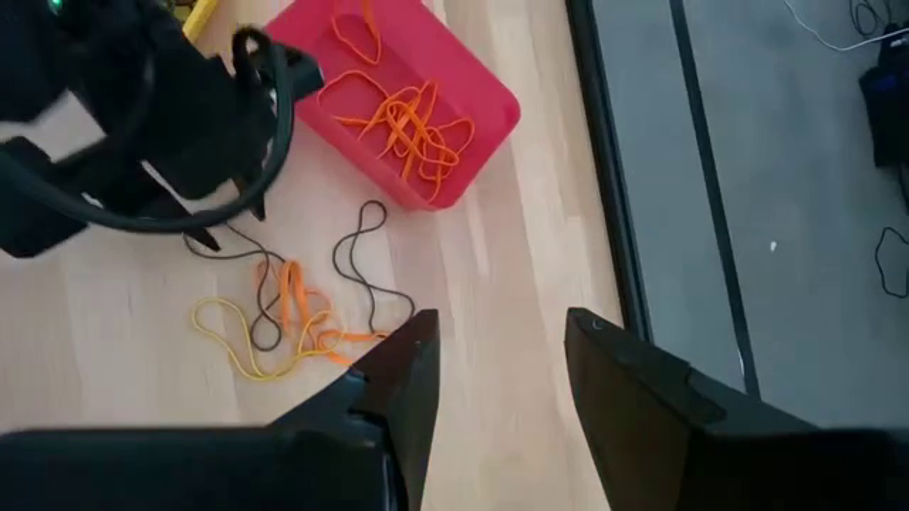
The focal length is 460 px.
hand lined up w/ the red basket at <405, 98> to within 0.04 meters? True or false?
False.

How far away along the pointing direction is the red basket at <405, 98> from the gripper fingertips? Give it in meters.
0.353 meters.

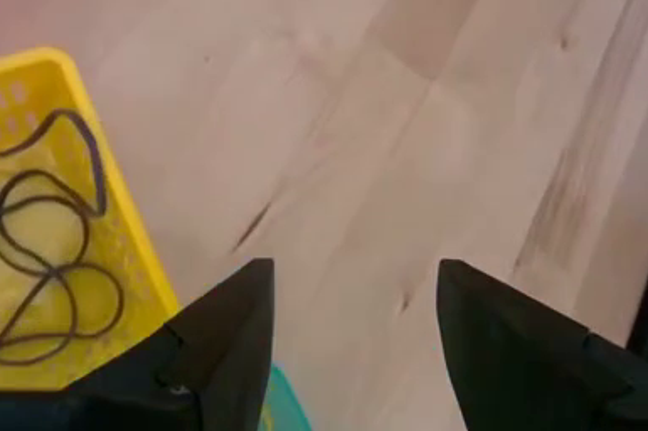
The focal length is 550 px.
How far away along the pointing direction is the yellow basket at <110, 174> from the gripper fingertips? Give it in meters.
0.079 meters.

